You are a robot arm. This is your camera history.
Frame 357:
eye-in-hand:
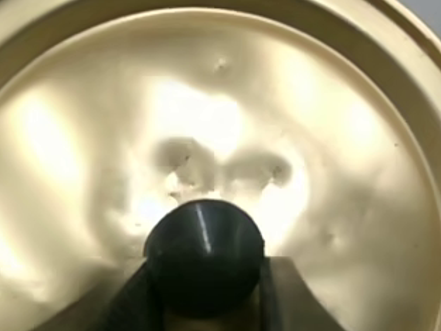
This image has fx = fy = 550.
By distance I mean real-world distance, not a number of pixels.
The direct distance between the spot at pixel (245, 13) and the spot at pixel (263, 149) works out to 4.1 centimeters.
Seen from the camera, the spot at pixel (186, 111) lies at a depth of 14.9 centimeters.
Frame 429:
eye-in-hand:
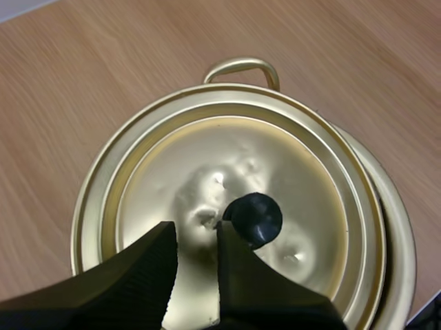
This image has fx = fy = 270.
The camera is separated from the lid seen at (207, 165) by 14.9 centimeters.
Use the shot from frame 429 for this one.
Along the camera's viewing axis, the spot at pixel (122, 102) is 25.7 centimeters out.
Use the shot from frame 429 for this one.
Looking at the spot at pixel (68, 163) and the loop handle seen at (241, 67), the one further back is the spot at pixel (68, 163).
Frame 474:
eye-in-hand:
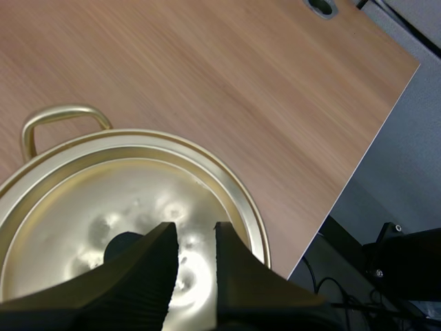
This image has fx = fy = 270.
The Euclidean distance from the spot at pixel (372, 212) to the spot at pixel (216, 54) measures 75.6 centimeters.
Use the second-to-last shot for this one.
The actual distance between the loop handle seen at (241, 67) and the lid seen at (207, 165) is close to 6.2 centimeters.
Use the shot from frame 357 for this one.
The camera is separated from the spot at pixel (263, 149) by 14.8 centimeters.
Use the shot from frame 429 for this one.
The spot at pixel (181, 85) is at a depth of 26.6 centimeters.
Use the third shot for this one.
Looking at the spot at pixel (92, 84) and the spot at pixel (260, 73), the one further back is the spot at pixel (260, 73).
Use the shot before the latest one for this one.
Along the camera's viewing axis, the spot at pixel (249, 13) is 30.2 centimeters out.
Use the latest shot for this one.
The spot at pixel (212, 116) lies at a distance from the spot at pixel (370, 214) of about 76.7 centimeters.
